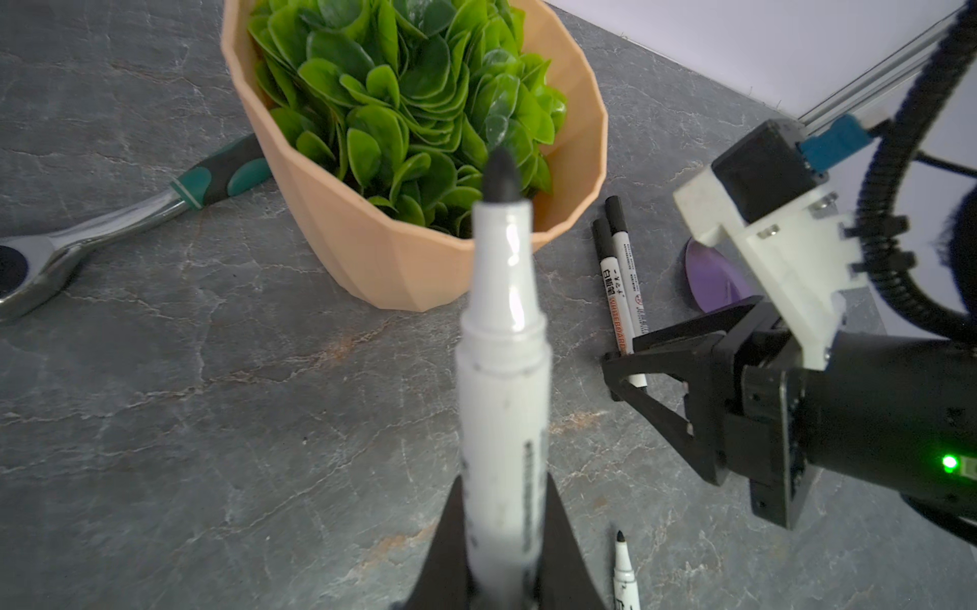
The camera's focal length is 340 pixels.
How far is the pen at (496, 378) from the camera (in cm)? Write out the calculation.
Physical size ~ 1.5 cm
Opposite edges: (457, 381), (550, 376)
Size in pixels = sqrt((550 - 457)**2 + (381 - 376)**2) = 93 px
Depth = focal length * physical size / size in pixels = 340 * 1.5 / 93 = 5.5 cm
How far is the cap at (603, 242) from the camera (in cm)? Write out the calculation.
Physical size ~ 3.4 cm
Opposite edges: (598, 218), (607, 257)
Size in pixels = sqrt((607 - 598)**2 + (257 - 218)**2) = 40 px
Depth = focal length * physical size / size in pixels = 340 * 3.4 / 40 = 28.9 cm
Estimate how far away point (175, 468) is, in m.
0.154
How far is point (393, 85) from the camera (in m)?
0.110
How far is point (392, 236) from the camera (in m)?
0.100
